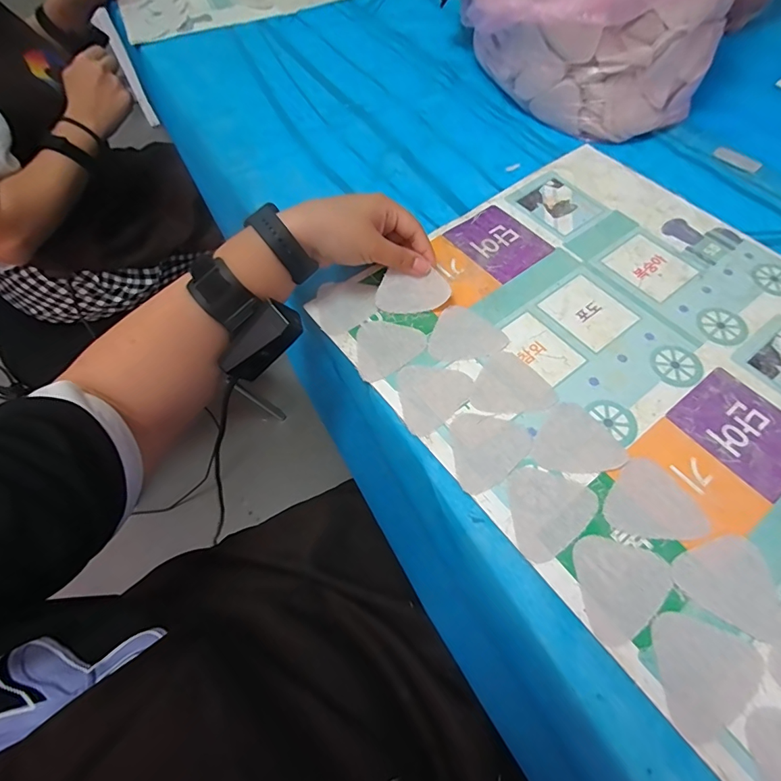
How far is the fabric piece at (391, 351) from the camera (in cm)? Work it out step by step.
Opposite edges: (356, 345), (426, 345)
Actual size ≈ 6.0 cm
Apparent size = 426 − 356 = 70 px
Focal length ≈ 440 px
Depth = focal length × actual size / apparent size = 440 × 6.0 / 70 = 37.7 cm
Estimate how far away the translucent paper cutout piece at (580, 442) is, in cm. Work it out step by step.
Opposite edges: (532, 452), (626, 452)
Actual size ≈ 6.9 cm
Apparent size = 626 − 532 = 94 px
Depth = focal length × actual size / apparent size = 440 × 6.9 / 94 = 32.3 cm
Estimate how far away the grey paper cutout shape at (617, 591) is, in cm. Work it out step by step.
Opposite edges: (613, 540), (613, 647)
Actual size ≈ 6.8 cm
Apparent size = 647 − 540 = 107 px
Depth = focal length × actual size / apparent size = 440 × 6.8 / 107 = 28.0 cm
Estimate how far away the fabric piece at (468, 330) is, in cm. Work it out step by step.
Opposite edges: (428, 340), (508, 340)
Actual size ≈ 6.8 cm
Apparent size = 508 − 428 = 80 px
Depth = focal length × actual size / apparent size = 440 × 6.8 / 80 = 37.4 cm
